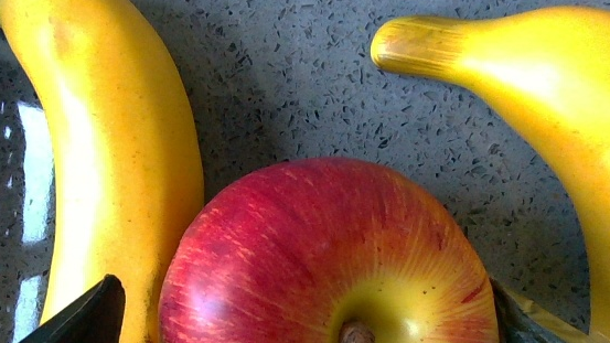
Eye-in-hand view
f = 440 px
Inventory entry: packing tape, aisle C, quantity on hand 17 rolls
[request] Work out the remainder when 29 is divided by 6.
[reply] 5
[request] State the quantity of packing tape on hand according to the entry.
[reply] There are 17 rolls of packing tape on hand.
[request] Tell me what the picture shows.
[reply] A red and yellow apple sits close to the camera between two yellow bananas, with dark gripper tips at the lower edge.
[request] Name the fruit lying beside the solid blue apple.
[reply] The apple is red and yellow, not blue; bananas are beside it.
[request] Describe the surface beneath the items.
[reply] Dark grey and speckled
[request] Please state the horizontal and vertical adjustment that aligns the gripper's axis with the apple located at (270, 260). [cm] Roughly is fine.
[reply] Lining up the fingers on the apple located at (270, 260) means moving them 1 centimetre to the left and 2 centimetres up.
